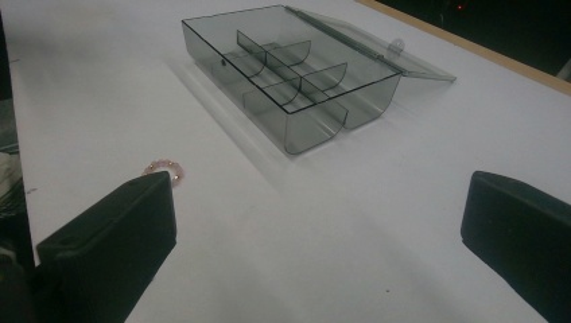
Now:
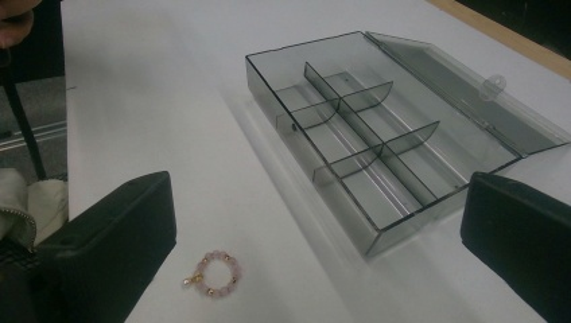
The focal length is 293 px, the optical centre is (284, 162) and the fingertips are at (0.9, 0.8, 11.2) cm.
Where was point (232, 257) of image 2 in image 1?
[175, 162]
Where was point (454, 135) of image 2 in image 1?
[359, 72]
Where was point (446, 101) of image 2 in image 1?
[348, 45]
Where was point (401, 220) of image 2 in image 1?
[307, 107]
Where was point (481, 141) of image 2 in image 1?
[376, 70]
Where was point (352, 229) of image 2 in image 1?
[277, 137]
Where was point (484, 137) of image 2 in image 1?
[377, 66]
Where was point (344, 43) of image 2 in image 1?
[268, 15]
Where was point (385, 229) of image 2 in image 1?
[294, 112]
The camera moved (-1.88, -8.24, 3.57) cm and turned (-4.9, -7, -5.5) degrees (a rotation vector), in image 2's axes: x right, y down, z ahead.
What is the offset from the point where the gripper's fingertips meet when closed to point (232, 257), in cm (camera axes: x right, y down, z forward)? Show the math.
In image 1: (175, 162)
Lens distortion: small
Corrected for the turn = (175, 162) rotated by (4.9, 7, 5.5) degrees = (215, 129)
Parallax in y = 129 - 257 = -128 px
Pixels from centre = 129 - 162 = -33 px
Depth = (focal length * move down - pixels from centre * move ahead) / parallax = (293 * (-8.24) - (-33) * 3.57) / (-128) = (-2414.32 - (-117.81)) / (-128) = -2296.51 / (-128) = 17.9 cm
Right of the camera = (x - centre x) * depth / focal length = (232 - 284) * 17.9 / 293 = -3.2 cm
Down from the camera = (y - centre y) * depth / focal length = (257 - 162) * 17.9 / 293 = 5.8 cm
Offset = (right, down, depth) - fingertips = (-3.2, 5.8, 17.9) - (0.9, 0.8, 11.2) = (-4.1, 5.0, 6.7) cm
If I closed now, would that point be between the fingertips? no
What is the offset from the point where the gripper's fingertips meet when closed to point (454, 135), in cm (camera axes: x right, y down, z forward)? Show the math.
In image 1: (359, 72)
Lens distortion: small
Corrected for the turn = (359, 72) rotated by (4.9, 7, 5.5) degrees = (412, 49)
Parallax in y = 49 - 135 = -86 px
Pixels from centre = 49 - 162 = -113 px
Depth = (focal length * move down - pixels from centre * move ahead) / parallax = (293 * (-8.24) - (-113) * 3.57) / (-86) = (-2414.32 - (-403.41)) / (-86) = -2010.91 / (-86) = 23.4 cm
Right of the camera = (x - centre x) * depth / focal length = (454 - 284) * 23.4 / 293 = 13.6 cm
Down from the camera = (y - centre y) * depth / focal length = (135 - 162) * 23.4 / 293 = -2.2 cm
Offset = (right, down, depth) - fingertips = (13.6, -2.2, 23.4) - (0.9, 0.8, 11.2) = (12.7, -3.0, 12.2) cm
If I closed now, would that point be between the fingertips? no
